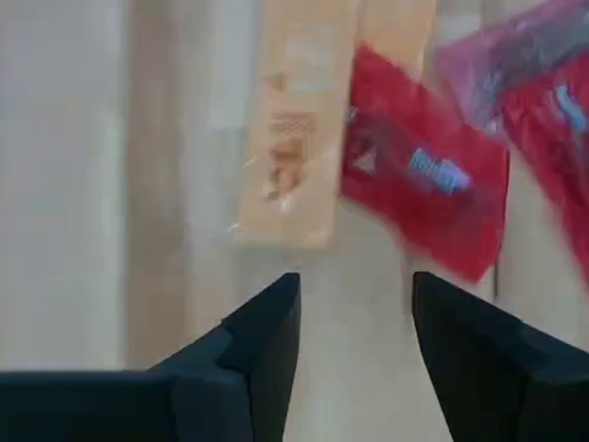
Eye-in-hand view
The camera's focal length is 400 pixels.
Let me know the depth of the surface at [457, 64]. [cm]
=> 20.1 cm.
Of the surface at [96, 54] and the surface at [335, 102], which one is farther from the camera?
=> The more distant is the surface at [96, 54].
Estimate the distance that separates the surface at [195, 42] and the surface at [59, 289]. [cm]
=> Just about 15.1 cm.
